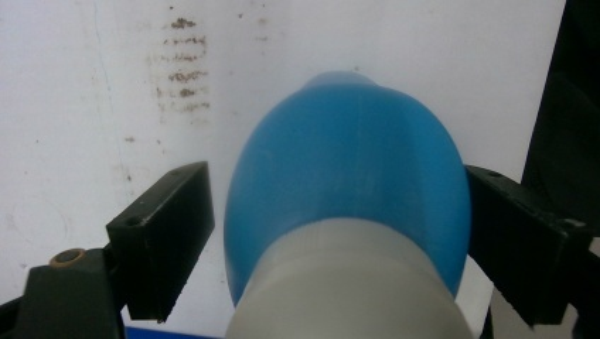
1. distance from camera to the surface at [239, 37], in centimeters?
Roughly 20.4 cm from the viewpoint.
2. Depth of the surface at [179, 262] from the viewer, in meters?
The depth is 0.081 m.
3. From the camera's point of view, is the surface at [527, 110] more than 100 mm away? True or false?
true
